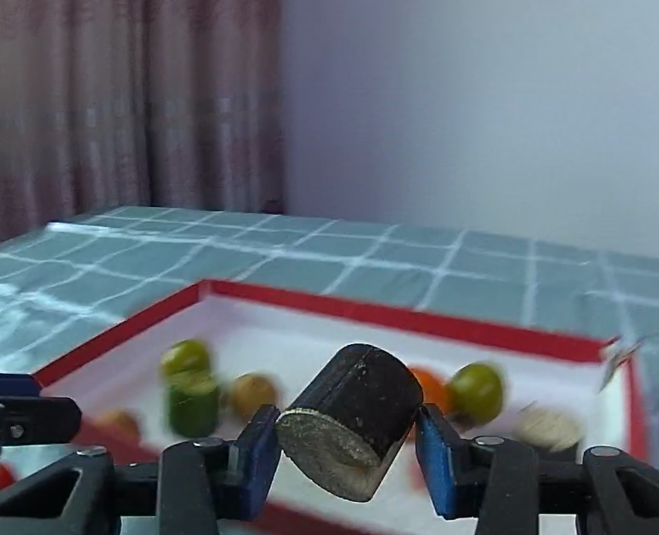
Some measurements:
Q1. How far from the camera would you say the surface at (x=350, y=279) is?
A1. 52 cm

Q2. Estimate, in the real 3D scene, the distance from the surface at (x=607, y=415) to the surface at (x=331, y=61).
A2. 123 cm

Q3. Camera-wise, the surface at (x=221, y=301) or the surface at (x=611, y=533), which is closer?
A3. the surface at (x=611, y=533)

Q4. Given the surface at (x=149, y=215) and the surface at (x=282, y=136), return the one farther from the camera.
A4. the surface at (x=282, y=136)

